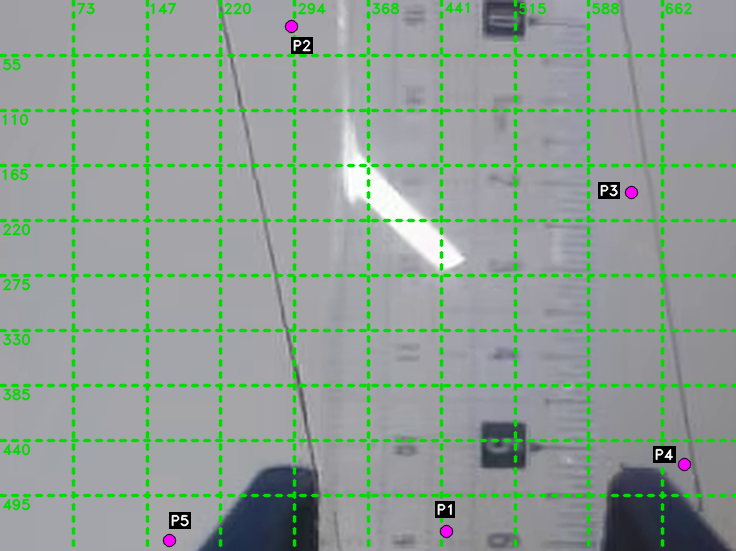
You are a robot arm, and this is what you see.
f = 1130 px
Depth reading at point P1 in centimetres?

About 12.4 centimeters.

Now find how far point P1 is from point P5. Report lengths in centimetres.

I'd say 78.1 centimeters.

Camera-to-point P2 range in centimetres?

Roughly 89.9 centimeters.

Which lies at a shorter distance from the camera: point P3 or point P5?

Point P5 is in front.

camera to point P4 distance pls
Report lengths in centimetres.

The depth is 114.7 centimeters.

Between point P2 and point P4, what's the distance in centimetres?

I'd say 60.1 centimeters.

